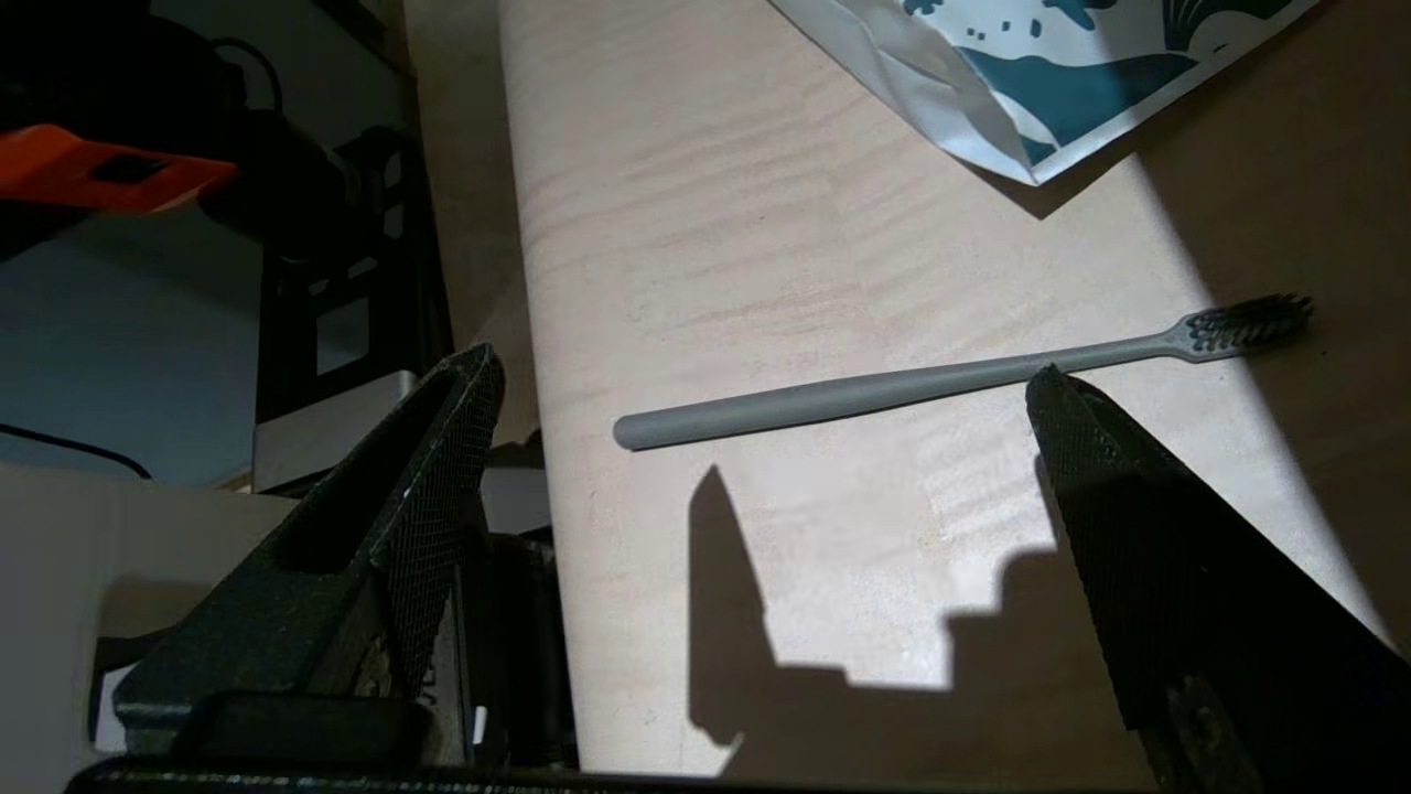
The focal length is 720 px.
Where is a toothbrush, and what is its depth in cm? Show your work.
Pixel: (905, 387)
Endpoints: (619, 444), (1311, 315)
Span in pixels = sqrt((1311 - 619)^2 + (444 - 315)^2) = 704 px
Physical span: about 17.7 cm
Depth = focal length * physical span / span in pixels = 720 * 17.7 / 704 = 18.1 cm
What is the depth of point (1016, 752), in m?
0.164
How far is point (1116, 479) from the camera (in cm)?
9.5
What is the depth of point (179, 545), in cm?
28.9
